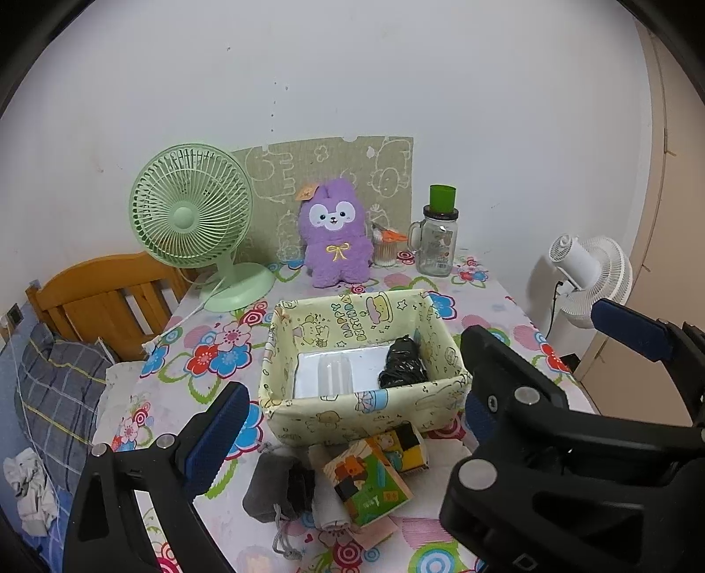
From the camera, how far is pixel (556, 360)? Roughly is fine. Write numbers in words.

thirty-five centimetres

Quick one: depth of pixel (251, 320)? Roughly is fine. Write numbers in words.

forty-seven centimetres

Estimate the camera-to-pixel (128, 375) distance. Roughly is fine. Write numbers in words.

forty-six centimetres

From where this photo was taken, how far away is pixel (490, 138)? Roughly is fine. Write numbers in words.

fifty-one centimetres

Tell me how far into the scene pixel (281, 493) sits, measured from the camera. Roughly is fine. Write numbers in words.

twenty centimetres

